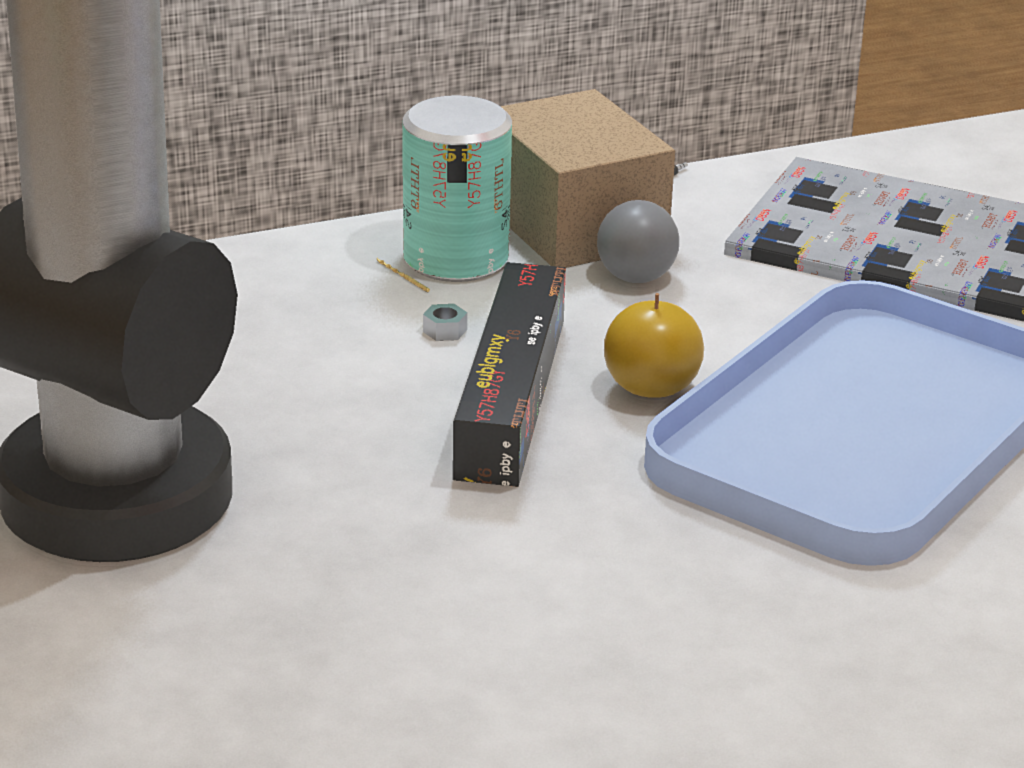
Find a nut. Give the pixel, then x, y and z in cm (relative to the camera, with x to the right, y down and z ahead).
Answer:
(444,322), at (-4.4, -4.0, 149.1)

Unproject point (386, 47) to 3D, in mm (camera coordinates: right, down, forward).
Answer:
(-108, -291, 1969)

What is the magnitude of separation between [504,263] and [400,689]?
0.470m

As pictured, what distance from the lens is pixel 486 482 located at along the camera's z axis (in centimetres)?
135.0

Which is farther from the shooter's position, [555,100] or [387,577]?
[555,100]

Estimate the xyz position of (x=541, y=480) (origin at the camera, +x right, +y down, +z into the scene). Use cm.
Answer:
(1.8, 5.7, 135.6)

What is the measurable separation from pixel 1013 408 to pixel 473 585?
15.34 inches

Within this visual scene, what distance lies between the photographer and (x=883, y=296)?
5.032 feet

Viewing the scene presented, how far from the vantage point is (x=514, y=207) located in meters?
1.624

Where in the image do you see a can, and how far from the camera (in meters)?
(456, 188), 1.528 meters

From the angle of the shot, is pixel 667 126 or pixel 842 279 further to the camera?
pixel 667 126

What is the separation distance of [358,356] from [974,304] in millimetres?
421

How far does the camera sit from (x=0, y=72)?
184.5cm

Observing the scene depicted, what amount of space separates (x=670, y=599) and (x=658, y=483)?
11.3 centimetres

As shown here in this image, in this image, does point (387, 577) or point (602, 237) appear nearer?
point (387, 577)

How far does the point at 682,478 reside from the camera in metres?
1.336

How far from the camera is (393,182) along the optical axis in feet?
6.683

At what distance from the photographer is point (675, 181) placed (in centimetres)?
171.4

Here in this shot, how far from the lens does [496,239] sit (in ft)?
5.125
